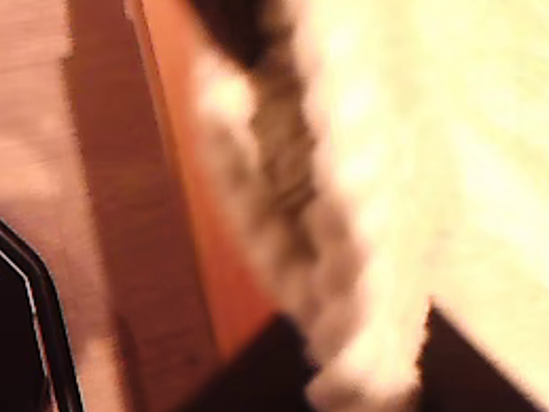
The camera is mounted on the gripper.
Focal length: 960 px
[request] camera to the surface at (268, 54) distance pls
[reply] around 10.7 centimeters
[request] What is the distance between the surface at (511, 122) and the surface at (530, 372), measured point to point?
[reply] around 6.2 centimeters
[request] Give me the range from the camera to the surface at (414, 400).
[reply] around 10.4 centimeters
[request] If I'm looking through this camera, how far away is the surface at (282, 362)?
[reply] around 10.9 centimeters
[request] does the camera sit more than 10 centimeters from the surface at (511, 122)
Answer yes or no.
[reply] yes
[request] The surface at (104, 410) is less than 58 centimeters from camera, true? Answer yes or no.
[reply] no
